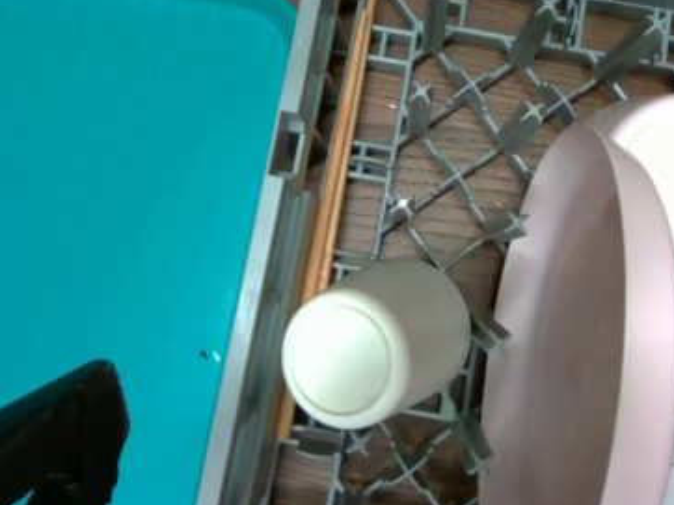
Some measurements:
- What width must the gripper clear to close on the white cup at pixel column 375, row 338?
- 2.3 inches
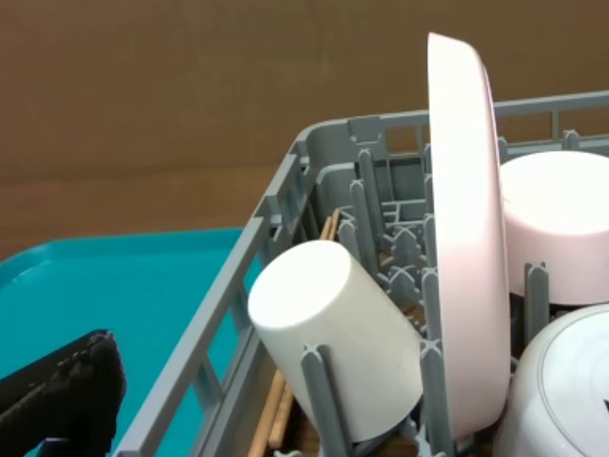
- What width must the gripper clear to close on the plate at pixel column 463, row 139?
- 0.9 inches
